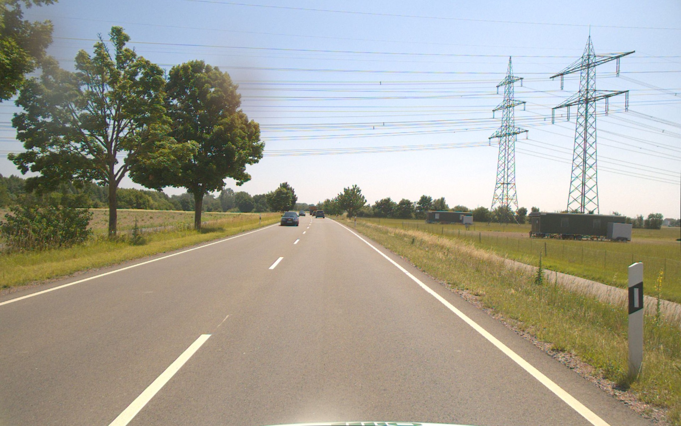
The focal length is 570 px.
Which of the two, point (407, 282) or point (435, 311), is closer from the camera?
point (435, 311)

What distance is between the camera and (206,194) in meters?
40.0

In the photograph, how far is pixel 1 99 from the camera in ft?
39.1

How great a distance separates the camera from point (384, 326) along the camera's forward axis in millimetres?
7621

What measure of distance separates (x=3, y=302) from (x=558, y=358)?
8171 mm

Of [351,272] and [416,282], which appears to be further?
[351,272]

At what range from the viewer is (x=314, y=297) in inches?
402

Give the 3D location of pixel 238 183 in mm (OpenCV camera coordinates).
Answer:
(-7916, -1817, 42061)

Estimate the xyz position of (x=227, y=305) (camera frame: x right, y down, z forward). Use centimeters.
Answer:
(-190, 147, 921)

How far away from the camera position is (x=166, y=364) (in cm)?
566

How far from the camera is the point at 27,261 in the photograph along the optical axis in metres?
14.5

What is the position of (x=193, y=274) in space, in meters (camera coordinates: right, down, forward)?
(-3.58, 1.45, 13.46)

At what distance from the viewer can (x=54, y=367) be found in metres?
5.53

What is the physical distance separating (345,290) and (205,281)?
3114 mm

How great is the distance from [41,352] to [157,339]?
1234mm

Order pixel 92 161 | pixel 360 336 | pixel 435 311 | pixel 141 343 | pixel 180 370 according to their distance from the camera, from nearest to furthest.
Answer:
pixel 180 370, pixel 141 343, pixel 360 336, pixel 435 311, pixel 92 161

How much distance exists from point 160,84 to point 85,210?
543 cm

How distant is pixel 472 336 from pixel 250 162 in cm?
3575

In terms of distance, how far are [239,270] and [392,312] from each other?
6876 mm

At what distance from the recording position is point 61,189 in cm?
2082

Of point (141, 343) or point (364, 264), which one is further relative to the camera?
point (364, 264)

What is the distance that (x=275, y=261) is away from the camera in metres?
17.0

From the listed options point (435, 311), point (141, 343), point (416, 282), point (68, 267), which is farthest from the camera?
point (68, 267)
